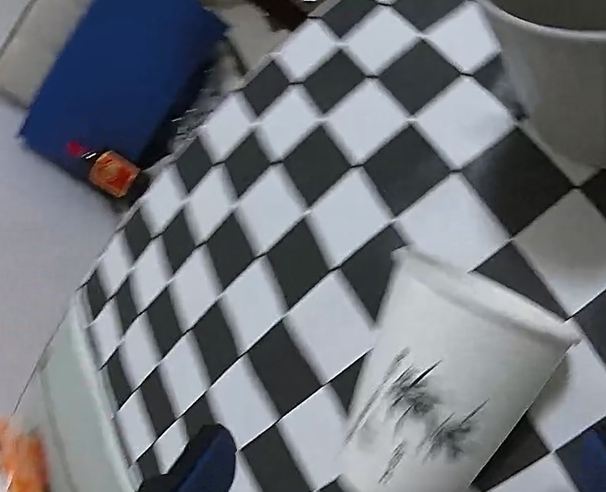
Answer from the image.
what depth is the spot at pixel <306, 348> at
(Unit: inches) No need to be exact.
~9 in

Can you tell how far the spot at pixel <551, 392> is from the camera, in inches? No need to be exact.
~6 in

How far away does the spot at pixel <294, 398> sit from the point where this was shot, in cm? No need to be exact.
~24 cm

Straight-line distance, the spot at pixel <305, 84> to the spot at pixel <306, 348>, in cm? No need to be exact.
~17 cm

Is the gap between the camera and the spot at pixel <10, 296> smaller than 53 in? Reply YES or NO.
YES

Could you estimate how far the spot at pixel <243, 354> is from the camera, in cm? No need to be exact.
~27 cm

